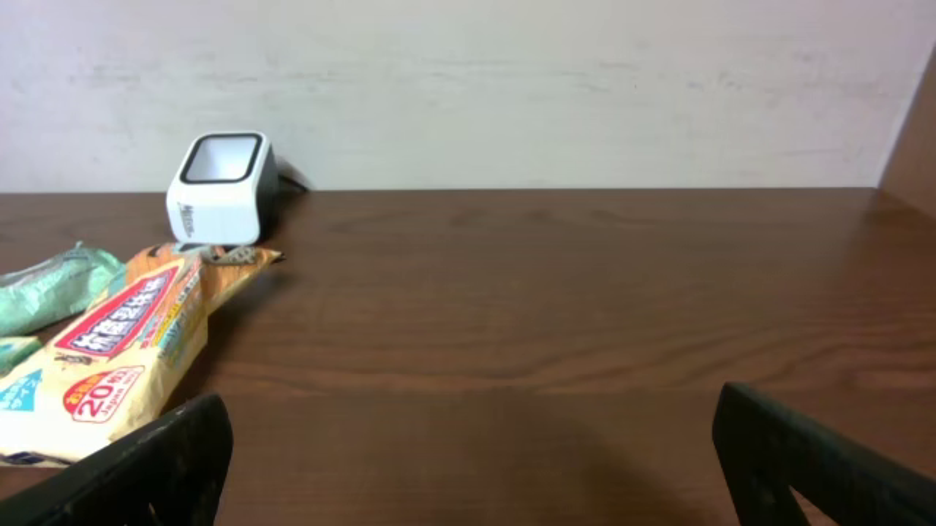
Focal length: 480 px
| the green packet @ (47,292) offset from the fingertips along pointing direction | 10 inches |
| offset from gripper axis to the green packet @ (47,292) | Left 13 inches, down 4 inches |
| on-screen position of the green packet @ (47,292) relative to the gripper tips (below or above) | Above |
